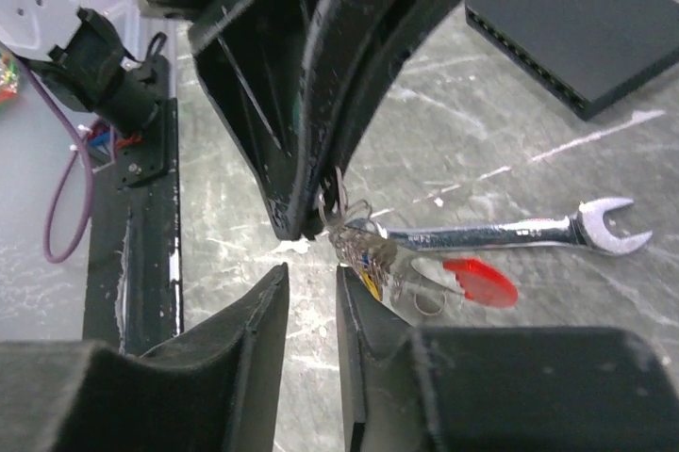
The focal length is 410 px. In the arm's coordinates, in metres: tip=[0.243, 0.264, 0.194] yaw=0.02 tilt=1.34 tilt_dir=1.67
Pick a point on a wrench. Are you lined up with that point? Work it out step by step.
Wrench: pixel (578, 230)
Where the gripper would land if lowered straight down: (407, 350)
Offset right in the picture ≈ 0.129 m
Offset up in the picture ≈ 0.073 m
Picture right, in the arm's axes = (cos(yaw), sin(yaw)) = (cos(0.02), sin(0.02)) = (1.000, 0.020)
Picture up, in the arm's axes = (-sin(yaw), cos(yaw)) = (-0.020, 1.000)
Move = offset right × picture right + offset up × picture up = 0.129 × (1.000, 0.020) + 0.073 × (-0.020, 1.000) = (0.128, 0.076) m
New position = tip + move = (0.243, 0.264) + (0.128, 0.076) = (0.371, 0.340) m
Length of the move = √(0.128² + 0.076²) = 0.149 m
Lined up (within 0.02 m)? 0.149 ≥ 0.02, so no
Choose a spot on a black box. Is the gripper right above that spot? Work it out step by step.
Black box: pixel (595, 46)
Where the gripper would land if lowered straight down: (407, 350)
Offset right in the picture ≈ 0.172 m
Offset up in the picture ≈ 0.215 m
Picture right, in the arm's axes = (cos(yaw), sin(yaw)) = (cos(0.02), sin(0.02)) = (1.000, 0.020)
Picture up, in the arm's axes = (-sin(yaw), cos(yaw)) = (-0.020, 1.000)
Move = offset right × picture right + offset up × picture up = 0.172 × (1.000, 0.020) + 0.215 × (-0.020, 1.000) = (0.168, 0.218) m
New position = tip + move = (0.243, 0.264) + (0.168, 0.218) = (0.411, 0.482) m
Length of the move = √(0.168² + 0.218²) = 0.275 m
Lined up (within 0.02 m)? 0.275 ≥ 0.02, so no
